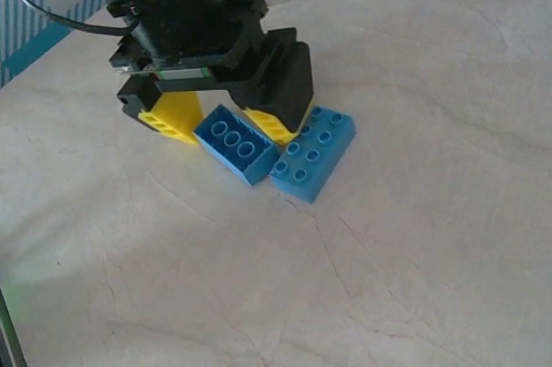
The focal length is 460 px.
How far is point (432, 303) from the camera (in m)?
0.269
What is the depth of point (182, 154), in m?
0.376
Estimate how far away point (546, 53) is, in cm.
31.0
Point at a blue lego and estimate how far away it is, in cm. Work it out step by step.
Location: (311, 157)
Opposite edges: (288, 192), (338, 113)
Span in pixels = √((338 − 288)² + (192 − 113)²) = 93 px
Real span ≈ 6.5 cm
Distance from the camera = focal length × real span / span in pixels = 460 × 6.5 / 93 = 32.2 cm
